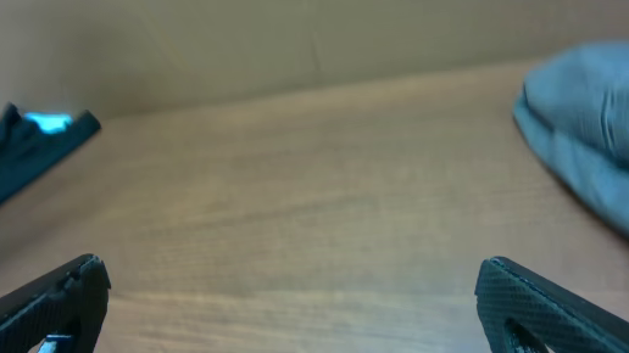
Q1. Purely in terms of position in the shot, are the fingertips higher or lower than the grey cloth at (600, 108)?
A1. lower

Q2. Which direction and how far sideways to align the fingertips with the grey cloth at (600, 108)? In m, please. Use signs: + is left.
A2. -0.268

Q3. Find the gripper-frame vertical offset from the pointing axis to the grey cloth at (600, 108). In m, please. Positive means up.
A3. -0.052

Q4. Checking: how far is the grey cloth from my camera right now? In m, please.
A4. 0.341

